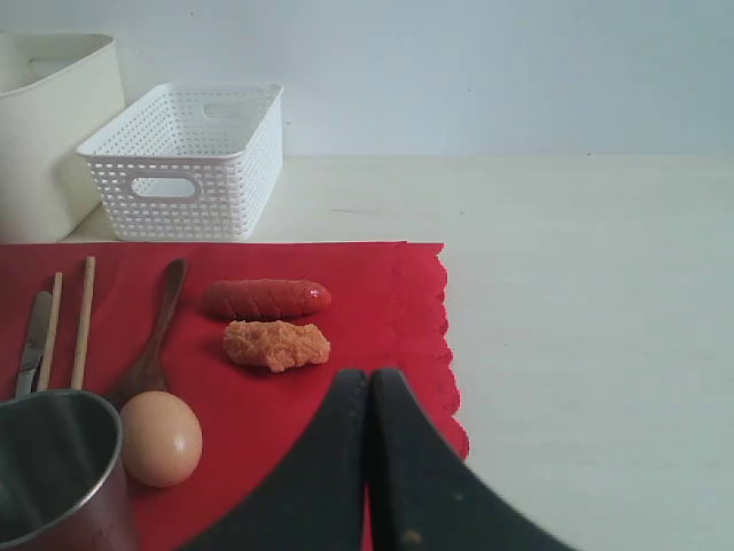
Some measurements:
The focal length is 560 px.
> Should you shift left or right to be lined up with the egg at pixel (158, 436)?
left
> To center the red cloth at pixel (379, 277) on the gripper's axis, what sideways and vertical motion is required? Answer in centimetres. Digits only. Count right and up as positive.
1.4, -10.2
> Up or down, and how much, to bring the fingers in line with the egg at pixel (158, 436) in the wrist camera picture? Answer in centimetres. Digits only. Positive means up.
-11.5
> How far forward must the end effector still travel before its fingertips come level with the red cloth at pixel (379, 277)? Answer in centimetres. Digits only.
31.6
